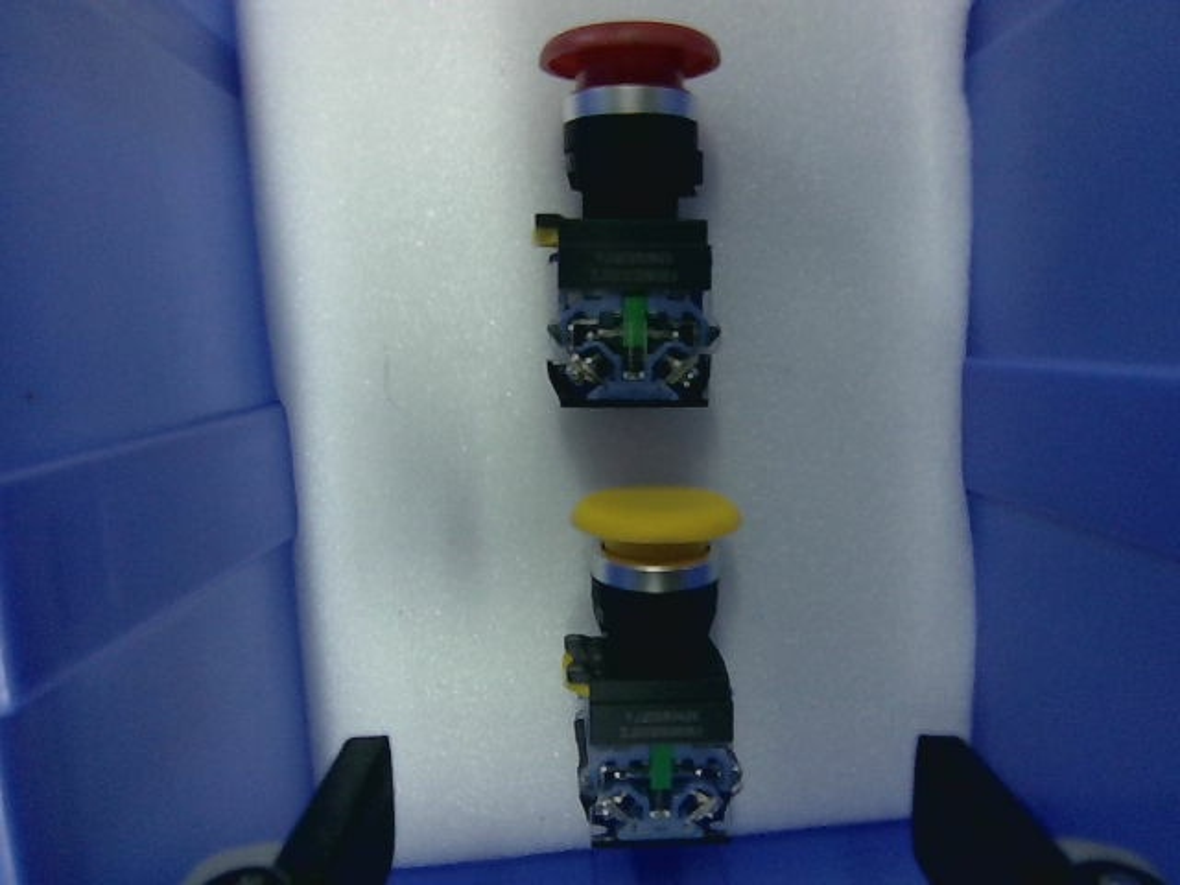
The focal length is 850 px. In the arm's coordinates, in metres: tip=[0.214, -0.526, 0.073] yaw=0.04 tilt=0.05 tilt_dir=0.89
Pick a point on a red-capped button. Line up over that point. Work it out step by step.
Red-capped button: at (649, 54)
Going straight down, the gripper lands at: (648, 698)
Error right in the image ≈ 0.002 m
Error up in the image ≈ 0.135 m
Image right, in the arm's axes = (cos(yaw), sin(yaw)) = (cos(0.04), sin(0.04)) = (0.999, 0.040)
Image up, in the arm's axes = (-sin(yaw), cos(yaw)) = (-0.040, 0.999)
Move = error right · image right + error up · image up = 0.002 · (0.999, 0.040) + 0.135 · (-0.040, 0.999) = (-0.003, 0.135) m
Target = tip + move = (0.214, -0.526) + (-0.003, 0.135) = (0.211, -0.391) m
Distance to move = √((-0.003)² + 0.135²) = 0.135 m
Already lined up (within 0.02 m)? 0.135 ≥ 0.02, so no
